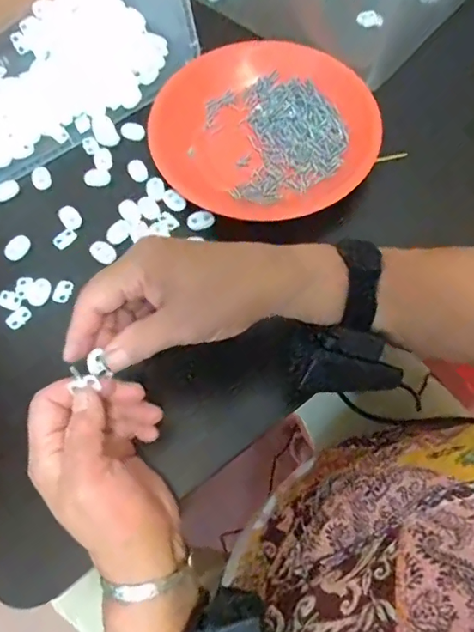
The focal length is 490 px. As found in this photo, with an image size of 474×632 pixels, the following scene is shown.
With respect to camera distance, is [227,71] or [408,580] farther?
[227,71]

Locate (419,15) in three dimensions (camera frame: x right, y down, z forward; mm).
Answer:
(199, -327, 529)

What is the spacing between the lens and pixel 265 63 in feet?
1.493

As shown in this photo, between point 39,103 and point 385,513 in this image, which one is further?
point 39,103

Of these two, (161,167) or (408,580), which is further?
(161,167)

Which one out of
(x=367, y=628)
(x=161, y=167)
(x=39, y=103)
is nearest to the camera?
(x=367, y=628)

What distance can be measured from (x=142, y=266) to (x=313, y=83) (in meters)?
0.278

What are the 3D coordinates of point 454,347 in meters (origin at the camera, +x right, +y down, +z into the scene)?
(0.152, 0.022, 0.340)

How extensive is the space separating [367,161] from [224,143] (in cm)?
12.7

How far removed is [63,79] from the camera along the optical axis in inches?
18.20

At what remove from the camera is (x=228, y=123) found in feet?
1.461

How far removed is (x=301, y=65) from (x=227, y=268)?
0.261 meters

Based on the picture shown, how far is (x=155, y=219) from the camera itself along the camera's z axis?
0.410 metres

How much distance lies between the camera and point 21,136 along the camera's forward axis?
437 mm

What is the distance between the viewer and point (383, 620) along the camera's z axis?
0.700 feet

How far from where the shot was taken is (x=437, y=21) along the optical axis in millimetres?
527

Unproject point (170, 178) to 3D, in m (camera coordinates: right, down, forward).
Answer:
(-0.055, -0.114, 0.402)

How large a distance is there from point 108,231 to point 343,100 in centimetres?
23.8

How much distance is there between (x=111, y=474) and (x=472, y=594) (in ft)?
0.587

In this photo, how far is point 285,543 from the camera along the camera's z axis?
350mm

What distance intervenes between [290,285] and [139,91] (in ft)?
0.907

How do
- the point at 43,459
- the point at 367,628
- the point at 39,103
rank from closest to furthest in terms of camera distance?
the point at 367,628
the point at 43,459
the point at 39,103

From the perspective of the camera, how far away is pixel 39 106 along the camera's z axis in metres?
0.446
